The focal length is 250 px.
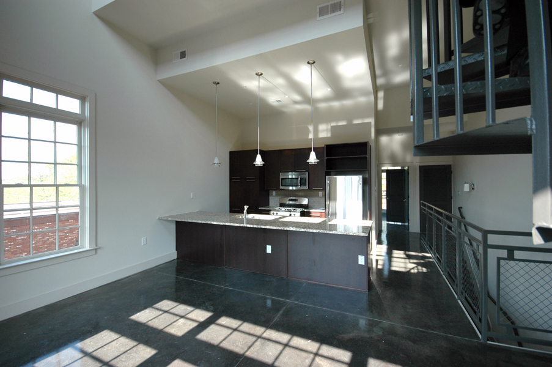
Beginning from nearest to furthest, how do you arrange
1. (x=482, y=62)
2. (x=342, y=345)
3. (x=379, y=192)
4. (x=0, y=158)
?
(x=482, y=62) < (x=342, y=345) < (x=0, y=158) < (x=379, y=192)

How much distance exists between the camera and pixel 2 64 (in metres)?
2.62

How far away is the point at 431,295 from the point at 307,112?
4.62m

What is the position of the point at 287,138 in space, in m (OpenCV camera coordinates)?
(0.30, -1.16, 6.43)

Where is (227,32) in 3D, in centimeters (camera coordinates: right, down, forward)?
(-71, -220, 362)

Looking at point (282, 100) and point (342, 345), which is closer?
point (342, 345)

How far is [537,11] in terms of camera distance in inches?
24.9

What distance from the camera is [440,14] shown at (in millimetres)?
3406

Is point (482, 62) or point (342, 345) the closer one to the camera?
point (482, 62)

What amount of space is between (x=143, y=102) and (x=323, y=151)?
3.63m

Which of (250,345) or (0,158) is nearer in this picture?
(250,345)

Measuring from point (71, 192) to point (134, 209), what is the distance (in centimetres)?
86

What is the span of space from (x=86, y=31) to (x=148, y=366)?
4.04m

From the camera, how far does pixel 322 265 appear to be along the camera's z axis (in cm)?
344

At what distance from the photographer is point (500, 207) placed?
3.70m

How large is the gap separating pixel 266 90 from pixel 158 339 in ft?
14.1

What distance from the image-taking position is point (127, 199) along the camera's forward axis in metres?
3.85

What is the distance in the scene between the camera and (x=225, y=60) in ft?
12.0

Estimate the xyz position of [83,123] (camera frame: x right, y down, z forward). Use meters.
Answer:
(-2.61, -0.81, 3.37)

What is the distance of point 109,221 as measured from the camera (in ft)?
11.8

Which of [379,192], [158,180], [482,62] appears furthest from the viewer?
[379,192]

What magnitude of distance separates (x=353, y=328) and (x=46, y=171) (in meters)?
3.97

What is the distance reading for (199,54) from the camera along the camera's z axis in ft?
12.7
